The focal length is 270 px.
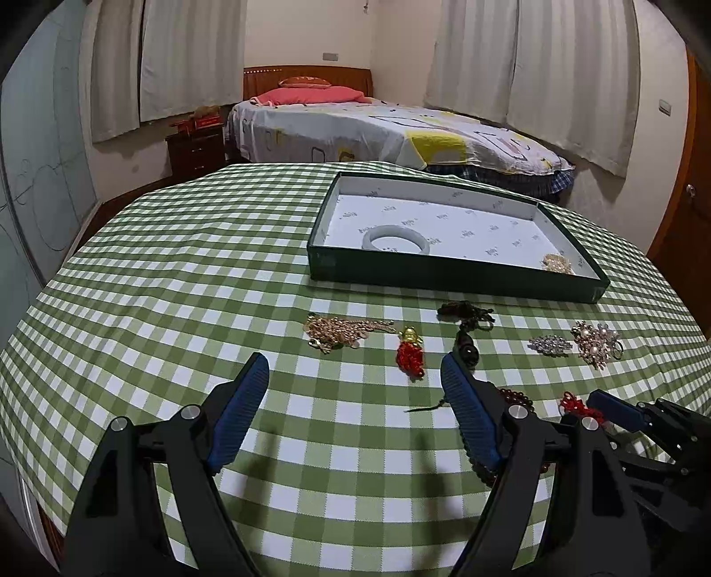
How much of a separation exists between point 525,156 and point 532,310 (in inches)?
44.18

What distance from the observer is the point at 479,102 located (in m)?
1.47

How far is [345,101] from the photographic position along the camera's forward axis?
1.84 metres

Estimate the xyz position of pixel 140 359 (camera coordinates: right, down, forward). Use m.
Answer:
(-0.162, 0.055, 0.153)

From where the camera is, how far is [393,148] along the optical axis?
58.9 cm

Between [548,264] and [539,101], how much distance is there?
169.2 cm

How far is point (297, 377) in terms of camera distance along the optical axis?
16.2 cm

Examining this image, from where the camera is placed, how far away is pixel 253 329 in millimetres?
190

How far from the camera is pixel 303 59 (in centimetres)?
188.8

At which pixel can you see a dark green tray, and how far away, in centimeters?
(445, 278), 22.2 centimeters

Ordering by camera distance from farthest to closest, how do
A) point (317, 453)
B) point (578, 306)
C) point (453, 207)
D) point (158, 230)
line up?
point (453, 207), point (158, 230), point (578, 306), point (317, 453)

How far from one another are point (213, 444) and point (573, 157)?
1.94 meters

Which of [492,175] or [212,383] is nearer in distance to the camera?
[212,383]

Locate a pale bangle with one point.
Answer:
(397, 240)

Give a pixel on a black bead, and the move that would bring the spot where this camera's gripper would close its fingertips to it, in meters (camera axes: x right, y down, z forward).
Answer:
[467, 320], offset (0.086, -0.009, 0.068)

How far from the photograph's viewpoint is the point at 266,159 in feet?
4.32

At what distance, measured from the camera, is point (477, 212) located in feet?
1.22

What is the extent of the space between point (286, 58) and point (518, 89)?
77.82 inches

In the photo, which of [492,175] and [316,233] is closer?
[316,233]

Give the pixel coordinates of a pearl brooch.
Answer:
(593,340)

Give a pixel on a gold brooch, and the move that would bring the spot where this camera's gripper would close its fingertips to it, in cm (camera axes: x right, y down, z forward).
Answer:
(557, 263), offset (23.6, -6.2, 12.7)

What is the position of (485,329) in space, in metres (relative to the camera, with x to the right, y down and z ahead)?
(0.103, 0.035, 0.200)

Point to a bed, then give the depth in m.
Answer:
(378,129), 0.612 m
